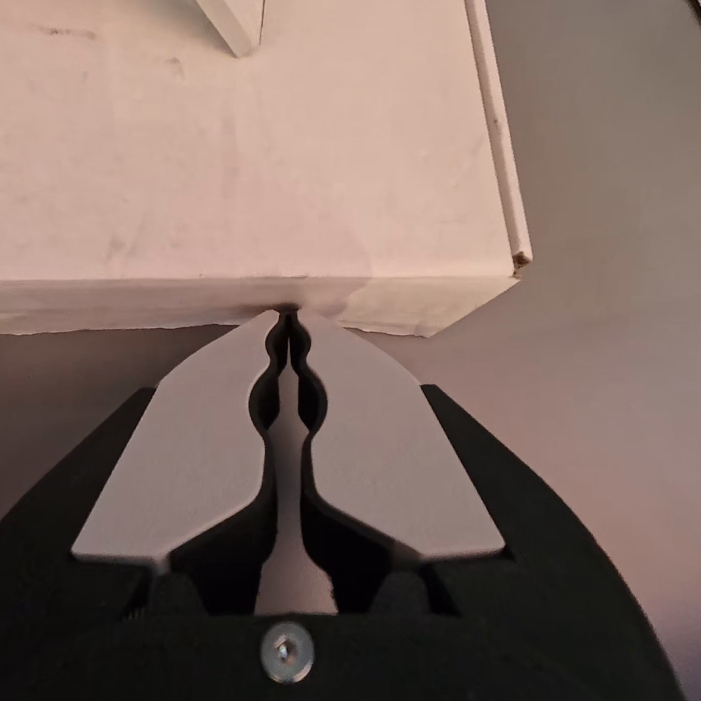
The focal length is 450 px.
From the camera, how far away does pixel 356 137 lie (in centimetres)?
11.8

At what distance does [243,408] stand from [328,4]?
11.4cm

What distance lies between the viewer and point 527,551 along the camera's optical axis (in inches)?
2.73

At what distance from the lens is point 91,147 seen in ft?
0.31

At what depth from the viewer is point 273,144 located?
0.359ft

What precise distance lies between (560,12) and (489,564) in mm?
277

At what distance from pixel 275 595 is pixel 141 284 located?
10.4cm

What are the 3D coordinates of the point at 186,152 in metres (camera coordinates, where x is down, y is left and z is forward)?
(-0.047, 0.040, 0.102)

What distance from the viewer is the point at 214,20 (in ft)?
0.33

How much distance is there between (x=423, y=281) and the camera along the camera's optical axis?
121 millimetres

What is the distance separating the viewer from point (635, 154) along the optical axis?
0.773 ft

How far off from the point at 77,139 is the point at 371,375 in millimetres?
85

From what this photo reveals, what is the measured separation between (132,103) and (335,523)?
10.2 centimetres

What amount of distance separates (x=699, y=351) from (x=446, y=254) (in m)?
0.17

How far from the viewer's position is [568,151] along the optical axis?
0.22m

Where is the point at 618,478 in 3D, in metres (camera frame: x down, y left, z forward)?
(0.049, -0.102, 0.194)

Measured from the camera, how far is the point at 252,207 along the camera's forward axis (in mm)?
105

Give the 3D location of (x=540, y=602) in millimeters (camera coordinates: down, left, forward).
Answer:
(32, -24, 63)
